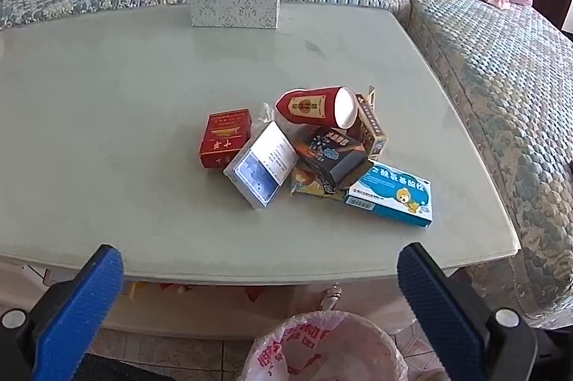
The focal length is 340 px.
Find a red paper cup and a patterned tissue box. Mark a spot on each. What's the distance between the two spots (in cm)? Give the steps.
Red paper cup: pixel (332, 105), depth: about 38.6 cm
Patterned tissue box: pixel (245, 2), depth: about 64.9 cm
Difference across the image: about 27.1 cm
Depth difference = 64.9 - 38.6 = 26.3 cm
Distance = sqrt(difference across the image^2 + depth difference^2) = sqrt(27.1^2 + 26.3^2) = 37.8 cm
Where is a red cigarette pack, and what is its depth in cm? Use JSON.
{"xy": [227, 133], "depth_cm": 41.2}
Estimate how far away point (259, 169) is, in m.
0.378
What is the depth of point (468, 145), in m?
0.500
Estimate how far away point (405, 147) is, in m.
0.480
